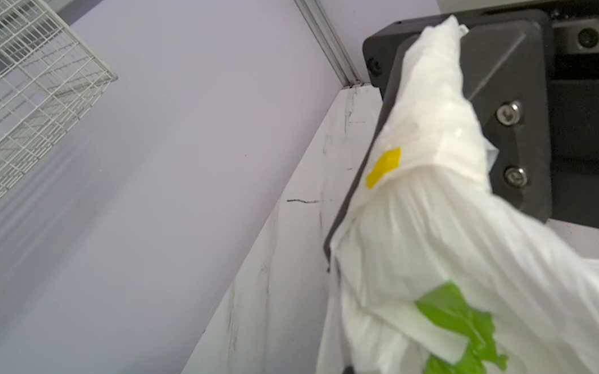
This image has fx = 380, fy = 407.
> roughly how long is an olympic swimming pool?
an olympic swimming pool is 50 metres long.
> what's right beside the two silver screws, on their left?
a white plastic bag or wrapping
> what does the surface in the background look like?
it's a white marble-look surface with grey veins, next to a pale lilac wall.
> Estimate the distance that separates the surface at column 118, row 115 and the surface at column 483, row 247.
529 mm
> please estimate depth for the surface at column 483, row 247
67 mm
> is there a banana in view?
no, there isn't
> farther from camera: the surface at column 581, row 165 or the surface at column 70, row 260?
The surface at column 70, row 260
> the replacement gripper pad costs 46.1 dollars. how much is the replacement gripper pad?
46.1 dollars
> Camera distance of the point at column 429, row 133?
74 mm
